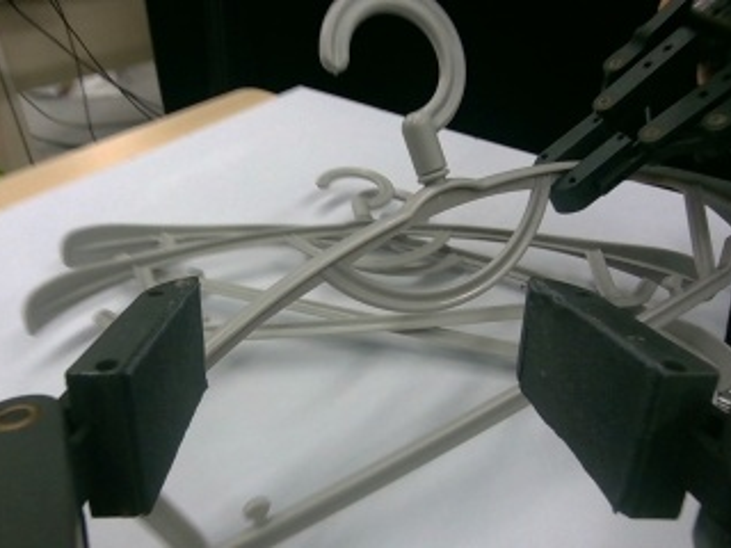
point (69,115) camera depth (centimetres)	185
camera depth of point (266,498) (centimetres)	23
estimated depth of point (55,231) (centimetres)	37
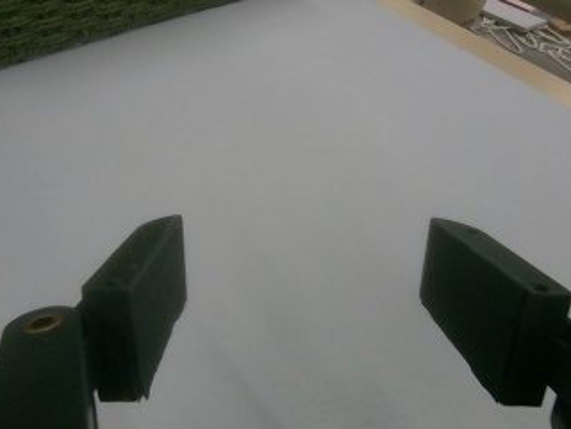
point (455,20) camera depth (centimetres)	192
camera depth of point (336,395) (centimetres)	18
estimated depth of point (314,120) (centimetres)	31
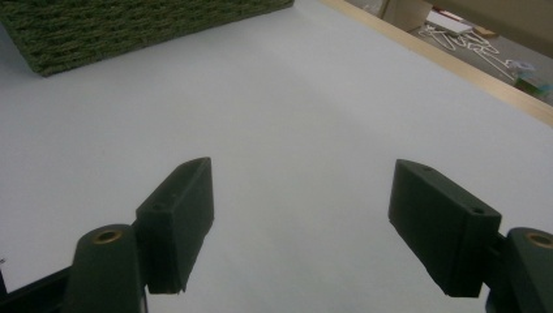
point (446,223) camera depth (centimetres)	7
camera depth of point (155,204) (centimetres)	7
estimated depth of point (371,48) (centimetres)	41
